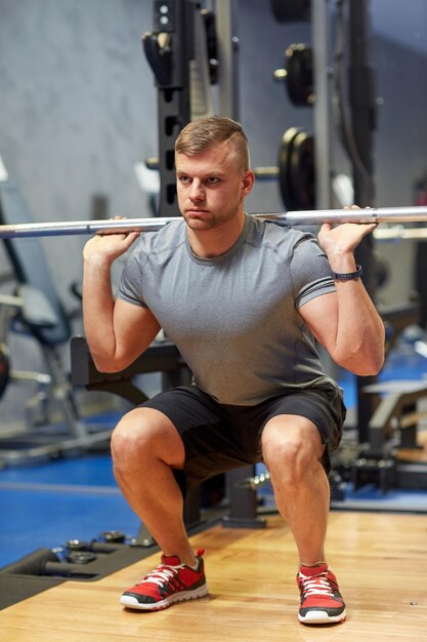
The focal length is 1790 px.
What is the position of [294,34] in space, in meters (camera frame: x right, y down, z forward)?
(0.72, -2.55, 15.89)

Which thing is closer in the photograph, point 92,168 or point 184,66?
point 184,66

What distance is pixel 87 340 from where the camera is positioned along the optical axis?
4412 mm

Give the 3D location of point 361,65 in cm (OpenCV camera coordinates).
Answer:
(67, -115, 806)

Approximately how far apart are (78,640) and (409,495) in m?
3.59

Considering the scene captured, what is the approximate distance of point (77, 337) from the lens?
4.90 meters

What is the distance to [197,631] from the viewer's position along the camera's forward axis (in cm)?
399

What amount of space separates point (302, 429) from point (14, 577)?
47.9 inches

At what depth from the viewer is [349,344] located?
3.84 metres

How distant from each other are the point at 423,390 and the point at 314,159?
1201 mm

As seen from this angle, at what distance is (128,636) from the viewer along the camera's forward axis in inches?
155

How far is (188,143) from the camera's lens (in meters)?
3.98

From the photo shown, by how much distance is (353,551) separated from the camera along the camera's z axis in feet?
17.1

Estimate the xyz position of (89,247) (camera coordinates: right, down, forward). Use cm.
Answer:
(-30, -18, 433)

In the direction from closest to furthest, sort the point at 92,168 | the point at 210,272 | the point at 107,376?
the point at 210,272, the point at 107,376, the point at 92,168

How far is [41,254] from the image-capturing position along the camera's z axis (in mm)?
10170

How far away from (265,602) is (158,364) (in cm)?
137

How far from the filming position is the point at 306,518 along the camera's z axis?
3.96 m

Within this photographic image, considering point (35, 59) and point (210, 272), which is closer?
point (210, 272)

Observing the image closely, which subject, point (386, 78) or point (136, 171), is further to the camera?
point (136, 171)

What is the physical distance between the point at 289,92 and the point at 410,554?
12.4 feet

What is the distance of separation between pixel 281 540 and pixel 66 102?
6.80 metres

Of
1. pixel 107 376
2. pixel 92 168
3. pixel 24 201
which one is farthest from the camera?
pixel 92 168
